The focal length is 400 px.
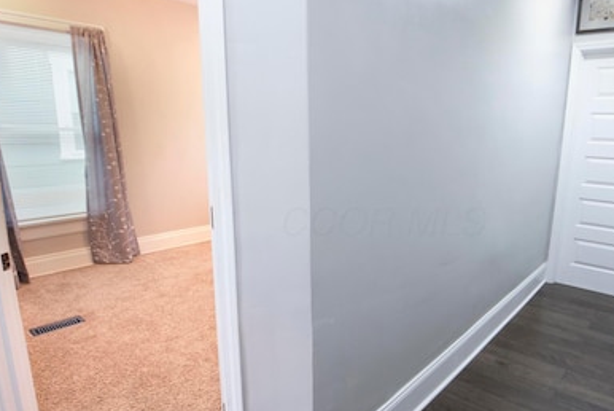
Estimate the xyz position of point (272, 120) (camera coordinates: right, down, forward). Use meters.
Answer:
(-0.08, -0.25, 1.22)

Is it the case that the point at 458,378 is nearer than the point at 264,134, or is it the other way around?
the point at 264,134

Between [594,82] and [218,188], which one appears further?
[594,82]

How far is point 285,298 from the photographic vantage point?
4.31 feet

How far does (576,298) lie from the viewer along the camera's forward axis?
295 cm

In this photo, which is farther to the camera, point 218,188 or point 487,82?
point 487,82

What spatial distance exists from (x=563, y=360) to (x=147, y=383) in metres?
2.44

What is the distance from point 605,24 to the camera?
9.15 feet

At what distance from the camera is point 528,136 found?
258 cm

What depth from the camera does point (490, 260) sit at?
234 cm

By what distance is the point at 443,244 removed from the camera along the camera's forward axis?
6.20ft

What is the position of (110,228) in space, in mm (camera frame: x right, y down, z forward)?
(-1811, 237, 4264)

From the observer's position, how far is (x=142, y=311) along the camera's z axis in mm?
3262

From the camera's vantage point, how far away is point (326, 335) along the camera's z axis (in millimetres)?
1396

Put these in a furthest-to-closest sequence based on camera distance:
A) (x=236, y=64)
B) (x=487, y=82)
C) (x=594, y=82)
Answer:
(x=594, y=82) > (x=487, y=82) > (x=236, y=64)

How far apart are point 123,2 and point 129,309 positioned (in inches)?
112

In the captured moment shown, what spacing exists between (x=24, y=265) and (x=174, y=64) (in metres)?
2.33

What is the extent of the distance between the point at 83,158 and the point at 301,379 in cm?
357

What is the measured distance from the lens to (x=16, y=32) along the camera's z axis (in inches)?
148

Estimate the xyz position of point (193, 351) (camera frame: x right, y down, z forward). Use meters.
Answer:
(-0.67, 0.92, 2.64)

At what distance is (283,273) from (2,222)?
92 centimetres

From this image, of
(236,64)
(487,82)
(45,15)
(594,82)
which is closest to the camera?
(236,64)

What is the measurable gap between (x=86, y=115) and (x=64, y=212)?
91 cm
